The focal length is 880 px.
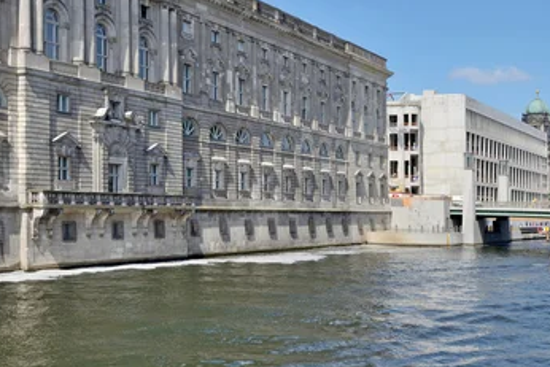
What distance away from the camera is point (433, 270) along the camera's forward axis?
2566 inches

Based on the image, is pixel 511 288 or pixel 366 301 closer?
pixel 366 301

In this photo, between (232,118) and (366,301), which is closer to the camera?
(366,301)

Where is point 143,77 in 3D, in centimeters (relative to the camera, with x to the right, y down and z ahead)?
(-981, -796, 6510)

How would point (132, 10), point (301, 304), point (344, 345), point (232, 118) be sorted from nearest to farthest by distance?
point (344, 345)
point (301, 304)
point (132, 10)
point (232, 118)

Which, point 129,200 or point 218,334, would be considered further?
point 129,200

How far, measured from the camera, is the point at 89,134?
5887 centimetres

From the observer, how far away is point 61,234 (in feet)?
181

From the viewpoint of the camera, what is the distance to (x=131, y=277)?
51.9 meters

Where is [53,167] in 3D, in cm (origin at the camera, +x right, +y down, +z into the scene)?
(-1405, -101, 5529)

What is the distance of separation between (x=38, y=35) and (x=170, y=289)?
19546mm

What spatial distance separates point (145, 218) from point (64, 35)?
14.3 meters

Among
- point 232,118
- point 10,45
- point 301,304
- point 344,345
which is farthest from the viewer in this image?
point 232,118

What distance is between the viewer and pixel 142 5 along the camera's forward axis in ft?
215

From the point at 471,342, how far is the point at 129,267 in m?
30.4

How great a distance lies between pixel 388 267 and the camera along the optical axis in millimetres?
66366

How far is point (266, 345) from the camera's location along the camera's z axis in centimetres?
3034

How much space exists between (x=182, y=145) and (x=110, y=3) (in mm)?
13161

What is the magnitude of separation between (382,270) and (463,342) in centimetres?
2983

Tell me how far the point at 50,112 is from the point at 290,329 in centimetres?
2766

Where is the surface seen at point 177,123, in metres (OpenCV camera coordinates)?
(-7.64, -4.72, 68.20)

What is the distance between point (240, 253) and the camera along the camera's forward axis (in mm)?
77561

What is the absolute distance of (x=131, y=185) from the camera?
205 ft
